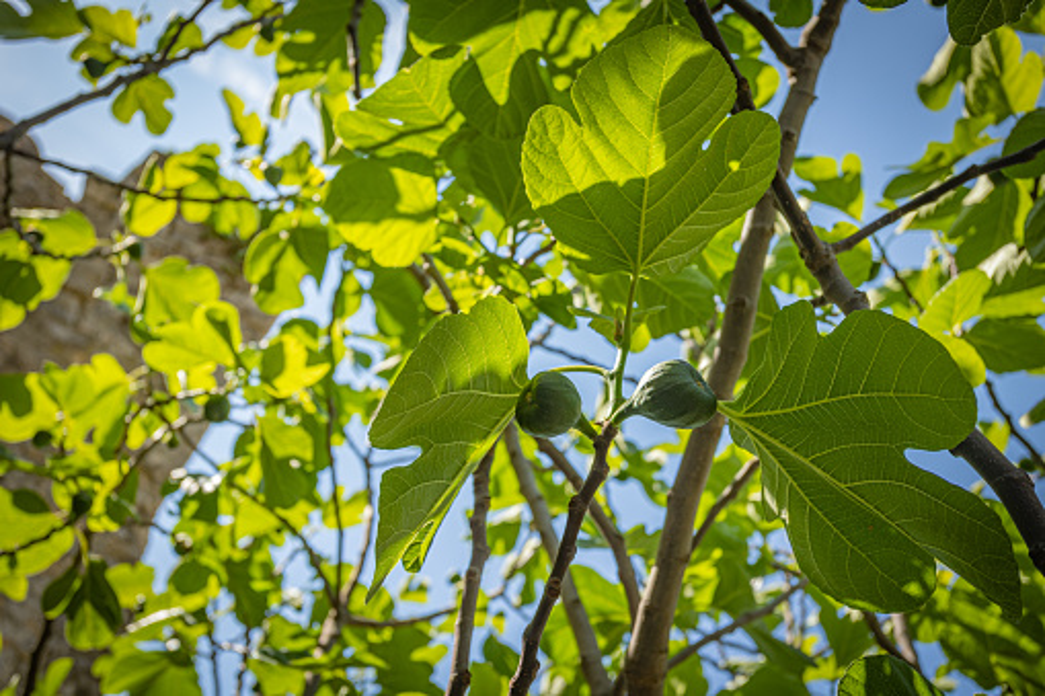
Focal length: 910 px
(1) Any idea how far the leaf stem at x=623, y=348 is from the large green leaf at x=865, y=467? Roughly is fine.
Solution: 4 inches
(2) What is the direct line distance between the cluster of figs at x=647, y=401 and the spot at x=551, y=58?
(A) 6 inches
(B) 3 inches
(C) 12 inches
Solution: C
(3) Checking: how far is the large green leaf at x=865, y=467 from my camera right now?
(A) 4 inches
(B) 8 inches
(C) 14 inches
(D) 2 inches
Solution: C
